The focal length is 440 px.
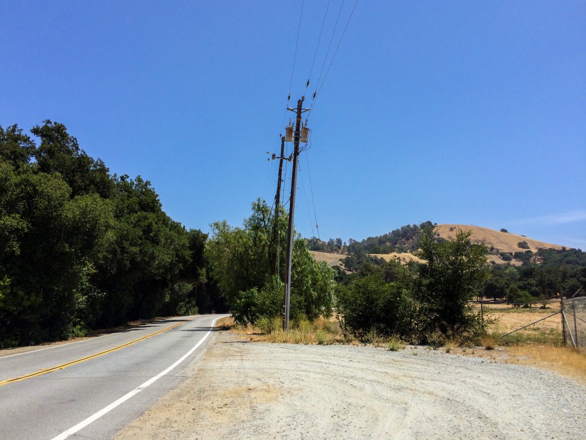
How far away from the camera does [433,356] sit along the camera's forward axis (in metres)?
13.9

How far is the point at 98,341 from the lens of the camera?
2336cm

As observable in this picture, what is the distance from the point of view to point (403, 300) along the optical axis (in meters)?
18.8

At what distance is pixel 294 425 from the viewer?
634 cm

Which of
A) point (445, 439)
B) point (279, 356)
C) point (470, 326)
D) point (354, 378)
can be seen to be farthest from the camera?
point (470, 326)

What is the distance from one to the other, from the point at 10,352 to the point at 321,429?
1709cm

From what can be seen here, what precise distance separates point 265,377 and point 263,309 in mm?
14227

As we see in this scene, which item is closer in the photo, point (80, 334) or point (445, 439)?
point (445, 439)

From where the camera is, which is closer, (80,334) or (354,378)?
(354,378)

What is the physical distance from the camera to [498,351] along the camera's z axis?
15.8 metres

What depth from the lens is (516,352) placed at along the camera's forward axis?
15.1 m

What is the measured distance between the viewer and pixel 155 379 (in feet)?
33.5

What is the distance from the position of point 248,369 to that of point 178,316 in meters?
62.0

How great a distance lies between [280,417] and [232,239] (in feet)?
81.5

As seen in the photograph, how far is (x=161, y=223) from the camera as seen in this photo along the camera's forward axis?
39.3 meters

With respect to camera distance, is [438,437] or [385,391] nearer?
[438,437]

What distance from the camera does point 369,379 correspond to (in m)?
9.70

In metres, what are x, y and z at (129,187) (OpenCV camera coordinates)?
(-14.92, -2.92, 39.99)

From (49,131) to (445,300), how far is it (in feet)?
89.0

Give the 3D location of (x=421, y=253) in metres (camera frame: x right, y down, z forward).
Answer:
(5.59, 1.48, 19.11)

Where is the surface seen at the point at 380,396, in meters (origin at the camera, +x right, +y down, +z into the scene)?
(1.61, 3.23, 8.06)

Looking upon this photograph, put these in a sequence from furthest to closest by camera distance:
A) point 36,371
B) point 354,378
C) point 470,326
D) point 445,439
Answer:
point 470,326 → point 36,371 → point 354,378 → point 445,439

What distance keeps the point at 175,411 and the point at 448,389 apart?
518 cm
